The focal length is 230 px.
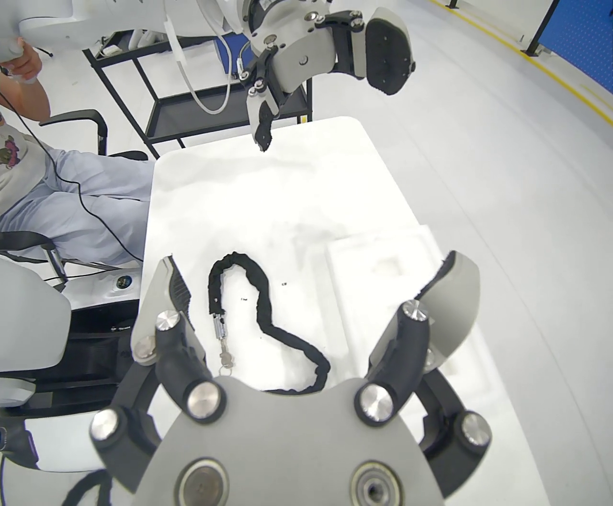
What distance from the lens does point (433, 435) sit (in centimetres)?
6.6

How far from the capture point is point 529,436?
2.392ft

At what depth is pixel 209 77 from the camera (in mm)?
2100

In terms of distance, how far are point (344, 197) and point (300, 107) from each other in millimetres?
725

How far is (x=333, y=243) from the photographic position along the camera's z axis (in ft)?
1.45

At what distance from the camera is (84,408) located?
1.910 feet

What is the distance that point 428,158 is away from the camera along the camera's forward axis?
1391 mm

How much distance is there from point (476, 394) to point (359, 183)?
18.07 inches

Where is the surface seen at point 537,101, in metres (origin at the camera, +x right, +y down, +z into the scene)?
(1.930, -1.153, 1.646)

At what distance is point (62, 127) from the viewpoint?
6.305 ft

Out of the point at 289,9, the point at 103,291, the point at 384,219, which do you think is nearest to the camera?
the point at 289,9

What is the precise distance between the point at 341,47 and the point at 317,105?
174.7cm

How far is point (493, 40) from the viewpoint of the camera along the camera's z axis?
2.22 meters

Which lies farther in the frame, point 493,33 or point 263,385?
point 493,33

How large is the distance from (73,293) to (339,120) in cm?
102.6

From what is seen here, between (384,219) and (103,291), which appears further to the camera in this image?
(103,291)

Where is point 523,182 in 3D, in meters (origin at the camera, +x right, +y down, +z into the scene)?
(1.343, -0.365, 1.272)

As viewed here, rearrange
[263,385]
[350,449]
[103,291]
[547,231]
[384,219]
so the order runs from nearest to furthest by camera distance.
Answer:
[350,449]
[263,385]
[384,219]
[103,291]
[547,231]

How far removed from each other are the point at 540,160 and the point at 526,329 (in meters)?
1.17

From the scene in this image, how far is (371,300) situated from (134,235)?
70.8cm

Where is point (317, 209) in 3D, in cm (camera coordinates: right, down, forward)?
(3.9, -8.0, 53.0)

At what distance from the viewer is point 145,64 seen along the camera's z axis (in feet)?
7.82

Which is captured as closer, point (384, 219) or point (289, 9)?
point (289, 9)
